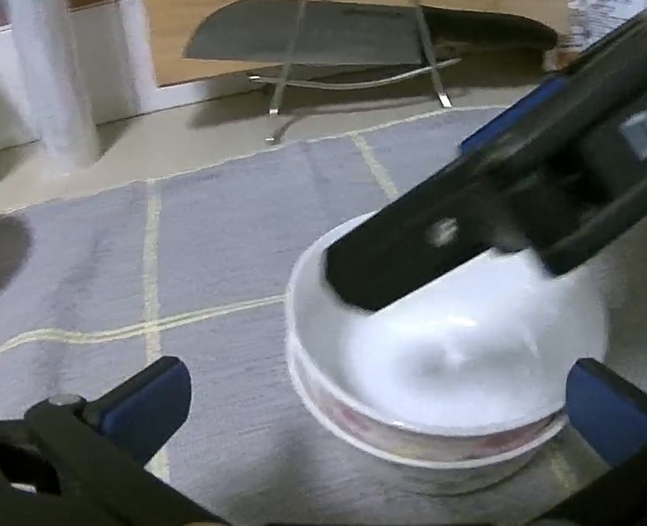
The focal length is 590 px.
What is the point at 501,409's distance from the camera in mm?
206

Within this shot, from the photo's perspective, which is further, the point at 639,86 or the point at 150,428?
the point at 150,428

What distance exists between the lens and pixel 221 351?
0.279 meters

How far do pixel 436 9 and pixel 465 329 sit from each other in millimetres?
288

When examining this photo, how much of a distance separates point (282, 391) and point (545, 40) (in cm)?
36.5

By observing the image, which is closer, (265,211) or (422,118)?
(265,211)

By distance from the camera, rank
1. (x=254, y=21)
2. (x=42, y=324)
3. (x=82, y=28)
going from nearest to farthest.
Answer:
(x=42, y=324) < (x=254, y=21) < (x=82, y=28)

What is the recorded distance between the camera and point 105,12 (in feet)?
1.461

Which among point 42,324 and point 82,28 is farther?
point 82,28

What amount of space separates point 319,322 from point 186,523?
0.149 metres

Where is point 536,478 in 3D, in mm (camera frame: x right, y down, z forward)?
(81, 86, 209)

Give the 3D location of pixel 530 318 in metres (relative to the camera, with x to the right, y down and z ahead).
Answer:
(0.085, 0.024, 0.234)

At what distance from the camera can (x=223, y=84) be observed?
518 mm

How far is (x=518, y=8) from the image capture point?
44.9 cm

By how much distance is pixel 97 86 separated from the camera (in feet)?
1.576

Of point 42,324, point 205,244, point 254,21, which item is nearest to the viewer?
point 42,324

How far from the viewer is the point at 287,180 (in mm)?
394

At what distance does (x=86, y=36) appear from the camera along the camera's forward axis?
452mm

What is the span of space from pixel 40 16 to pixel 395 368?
342mm

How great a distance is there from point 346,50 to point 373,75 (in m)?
0.048

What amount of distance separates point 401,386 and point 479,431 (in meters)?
0.067

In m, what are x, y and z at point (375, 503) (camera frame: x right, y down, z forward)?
(0.018, 0.091, 0.210)

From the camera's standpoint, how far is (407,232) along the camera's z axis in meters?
0.120
